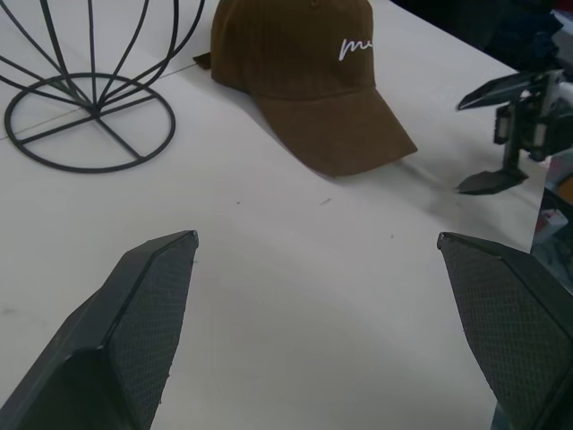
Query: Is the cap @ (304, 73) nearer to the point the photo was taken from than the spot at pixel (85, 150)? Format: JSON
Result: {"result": false}
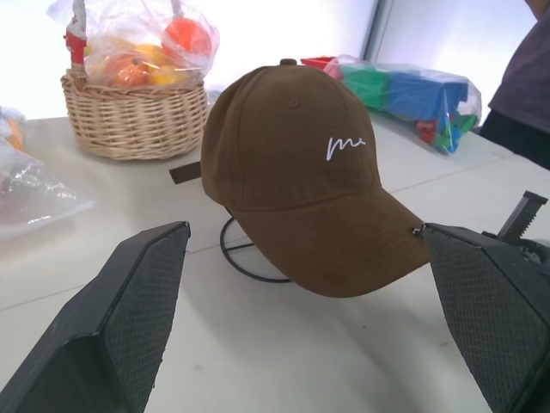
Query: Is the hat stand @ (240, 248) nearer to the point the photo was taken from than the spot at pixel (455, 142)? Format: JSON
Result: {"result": true}
